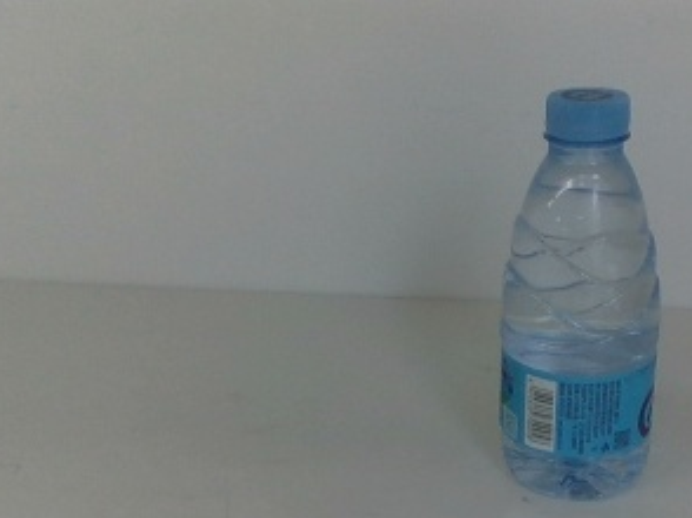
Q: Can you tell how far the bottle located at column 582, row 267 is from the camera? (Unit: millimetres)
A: 406 mm
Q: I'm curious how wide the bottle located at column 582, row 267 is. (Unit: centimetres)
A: 6.1 cm
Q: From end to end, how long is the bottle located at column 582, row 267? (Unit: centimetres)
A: 16.4 cm
